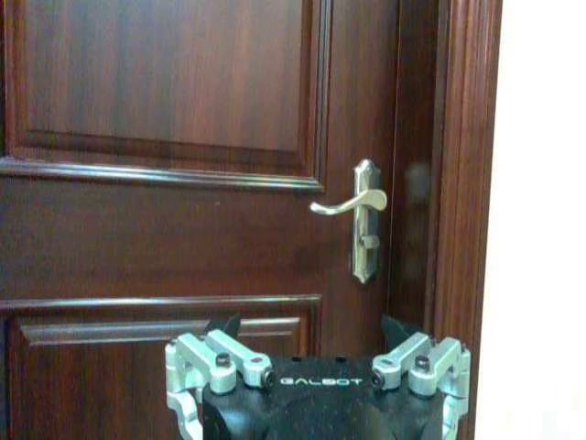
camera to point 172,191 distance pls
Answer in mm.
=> 425
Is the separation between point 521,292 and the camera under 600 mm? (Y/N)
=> Y.
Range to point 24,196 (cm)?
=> 38.6
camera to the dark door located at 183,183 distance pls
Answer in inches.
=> 16.9
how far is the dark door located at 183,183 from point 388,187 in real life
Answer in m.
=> 0.317
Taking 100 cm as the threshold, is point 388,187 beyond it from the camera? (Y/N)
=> N.
